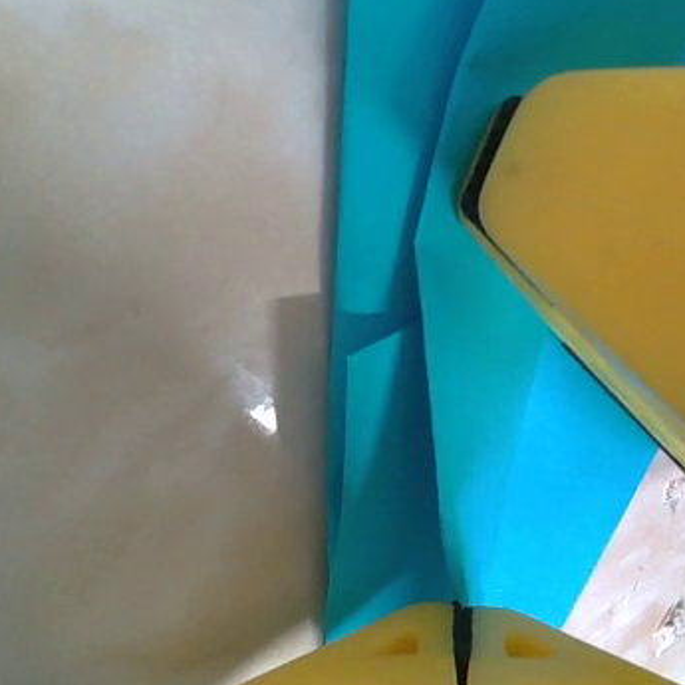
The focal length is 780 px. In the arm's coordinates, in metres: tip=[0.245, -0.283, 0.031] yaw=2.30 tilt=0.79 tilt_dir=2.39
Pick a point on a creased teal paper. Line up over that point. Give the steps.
Creased teal paper: at (491, 433)
Spot straight below the gripper: (390, 594)
Error right in the picture ≈ 0.015 m
Error up in the picture ≈ 0.020 m
Picture right, in the arm's axes = (cos(yaw), sin(yaw)) = (cos(2.30), sin(2.30)) = (-0.666, 0.746)
Picture up, in the arm's axes = (-sin(yaw), cos(yaw)) = (-0.746, -0.666)
Move = error right × picture right + error up × picture up = 0.015 × (-0.666, 0.746) + 0.020 × (-0.746, -0.666) = (-0.025, -0.002) m
Target = tip + move = (0.245, -0.283) + (-0.025, -0.002) = (0.220, -0.285) m
Distance to move = √((-0.025)² + (-0.002)²) = 0.025 m
Lined up to begin with (within 0.02 m)? 0.025 ≥ 0.02, so no
